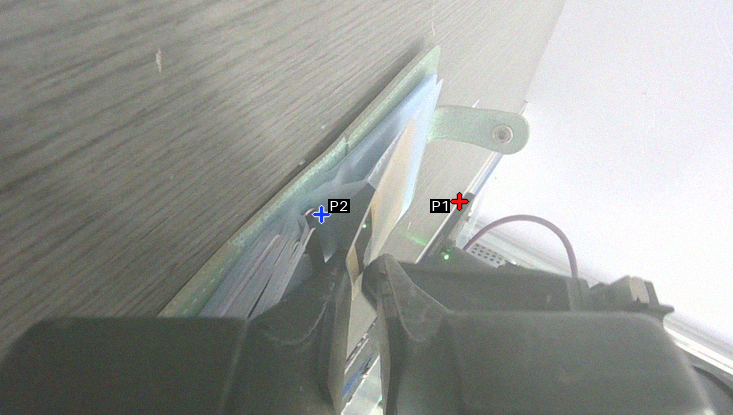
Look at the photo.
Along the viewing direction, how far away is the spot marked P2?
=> ~0.117 m.
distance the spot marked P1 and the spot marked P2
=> ~0.336 m.
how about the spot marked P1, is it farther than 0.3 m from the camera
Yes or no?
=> Yes.
